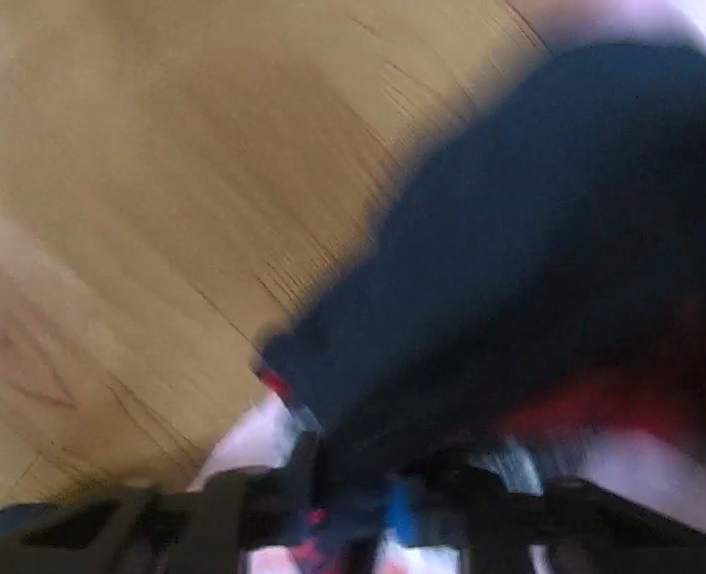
What is the depth value of the spot at pixel (298,197)?

41.8cm

The spot at pixel (190,202) and the spot at pixel (30,208): which one is nearer to the camera?

the spot at pixel (30,208)

what is distance of the spot at pixel (367,13) to the camera

39.9cm

What's the distance from my viewpoint to the spot at pixel (172,360)?

39.8cm

